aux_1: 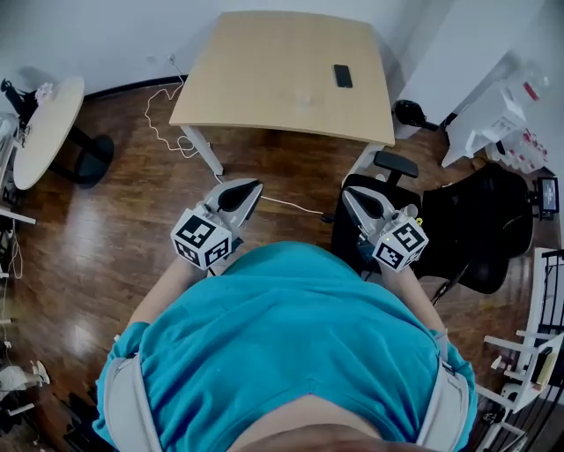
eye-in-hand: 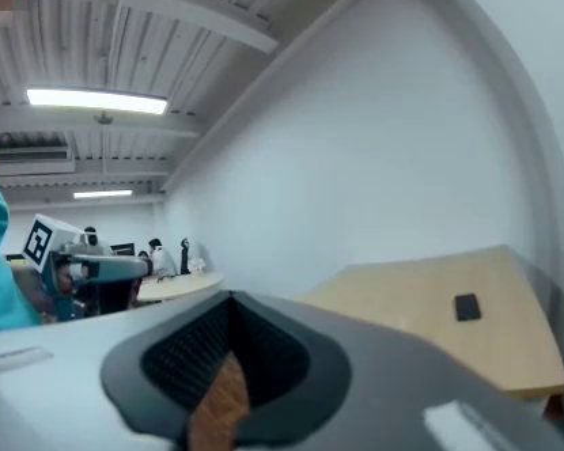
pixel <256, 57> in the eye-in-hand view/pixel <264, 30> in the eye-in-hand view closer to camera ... pixel <264, 30> in the eye-in-hand view
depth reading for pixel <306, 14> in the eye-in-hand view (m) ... 1.14
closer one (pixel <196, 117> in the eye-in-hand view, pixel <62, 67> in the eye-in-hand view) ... pixel <62, 67> in the eye-in-hand view
